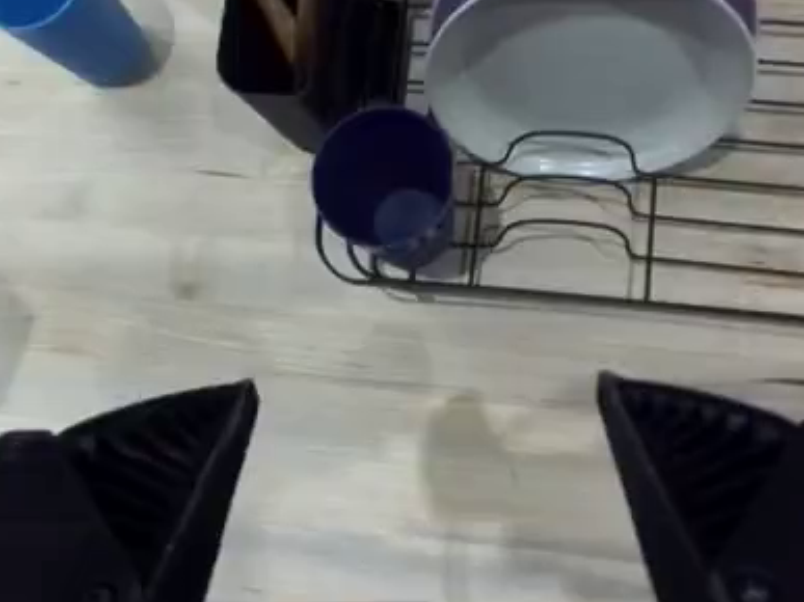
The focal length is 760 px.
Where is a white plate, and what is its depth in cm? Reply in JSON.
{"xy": [599, 46], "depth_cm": 41.2}
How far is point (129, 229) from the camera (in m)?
0.532
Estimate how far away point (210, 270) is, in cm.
52.2
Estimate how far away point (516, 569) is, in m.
0.477
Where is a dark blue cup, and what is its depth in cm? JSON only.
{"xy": [381, 177], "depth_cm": 46.4}
